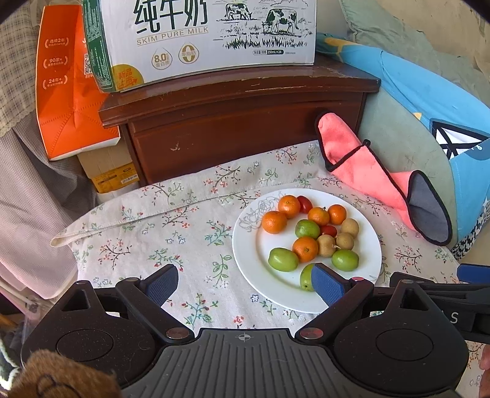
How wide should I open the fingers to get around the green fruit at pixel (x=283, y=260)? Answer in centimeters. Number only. 3.5
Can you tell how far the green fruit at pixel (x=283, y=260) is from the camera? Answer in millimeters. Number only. 254
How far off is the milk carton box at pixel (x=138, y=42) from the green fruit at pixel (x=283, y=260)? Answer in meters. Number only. 0.358
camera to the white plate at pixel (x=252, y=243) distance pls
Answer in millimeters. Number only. 291
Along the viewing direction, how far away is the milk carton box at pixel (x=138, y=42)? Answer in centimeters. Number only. 23.4
